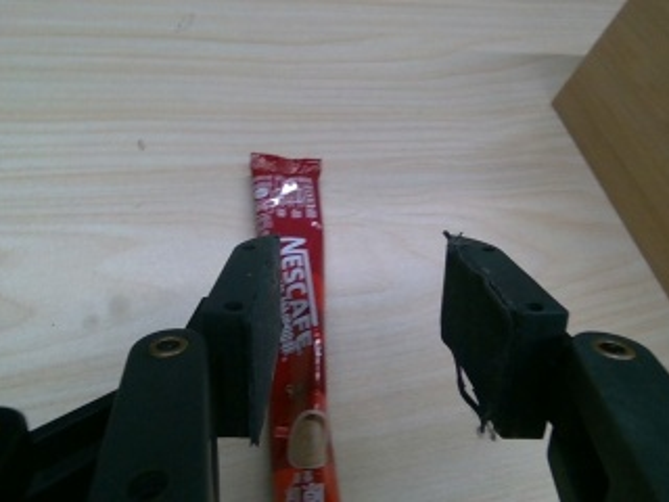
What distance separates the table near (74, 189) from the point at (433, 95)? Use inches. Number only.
6.4
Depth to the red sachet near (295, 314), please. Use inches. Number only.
5.4
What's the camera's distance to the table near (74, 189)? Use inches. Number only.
6.3
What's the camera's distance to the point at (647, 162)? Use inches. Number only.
7.2
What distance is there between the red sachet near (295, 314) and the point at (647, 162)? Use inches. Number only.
6.1
